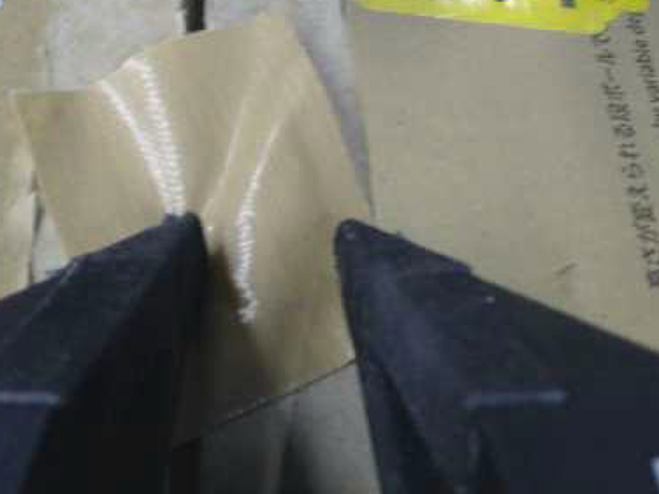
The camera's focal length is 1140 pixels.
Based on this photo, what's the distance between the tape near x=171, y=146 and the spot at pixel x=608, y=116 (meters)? Best guess: 0.077 m.
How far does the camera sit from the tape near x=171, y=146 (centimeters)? Its depth is about 17.6 cm.
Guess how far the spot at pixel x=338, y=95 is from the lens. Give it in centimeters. Its depth is about 19.0 cm.
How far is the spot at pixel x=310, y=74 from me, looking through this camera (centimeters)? 18.5 cm from the camera.
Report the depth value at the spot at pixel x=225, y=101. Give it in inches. Roughly 7.1 in.
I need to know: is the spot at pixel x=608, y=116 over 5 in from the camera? Yep
